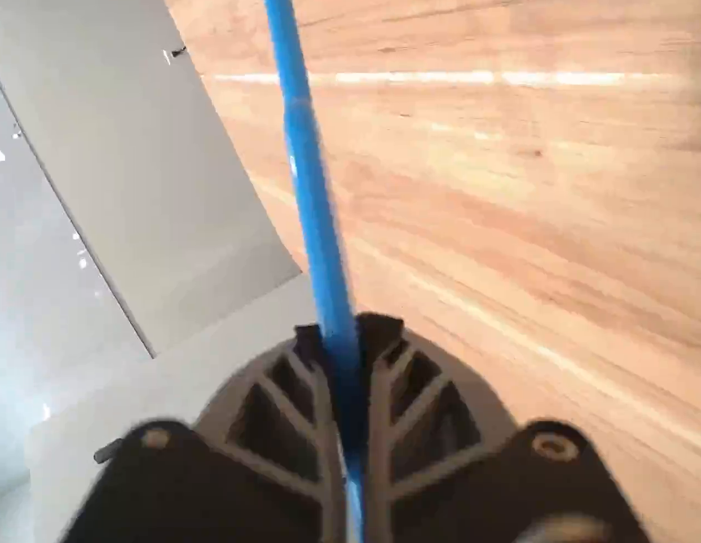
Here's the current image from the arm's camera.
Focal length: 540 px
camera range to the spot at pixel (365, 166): 38.3 cm
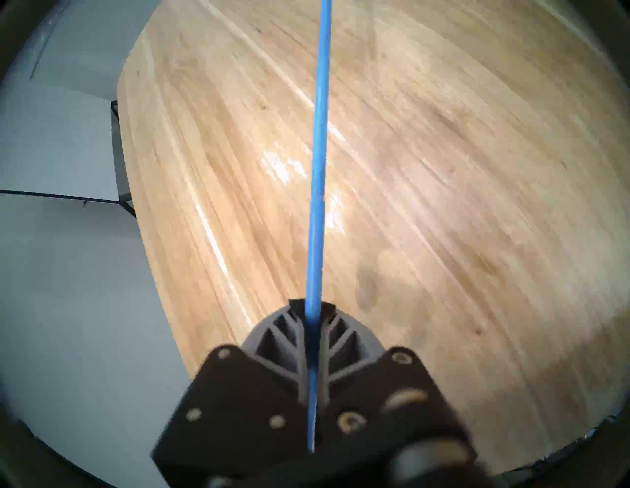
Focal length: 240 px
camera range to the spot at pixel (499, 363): 12.2 cm
